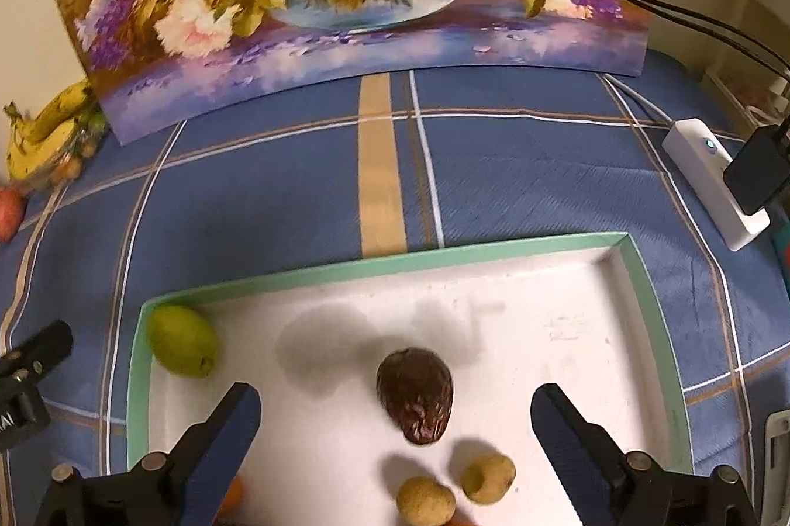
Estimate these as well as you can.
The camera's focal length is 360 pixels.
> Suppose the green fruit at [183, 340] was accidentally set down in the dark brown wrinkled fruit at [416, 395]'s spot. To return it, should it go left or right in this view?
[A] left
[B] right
A
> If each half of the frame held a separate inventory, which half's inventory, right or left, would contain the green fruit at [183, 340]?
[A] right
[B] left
B
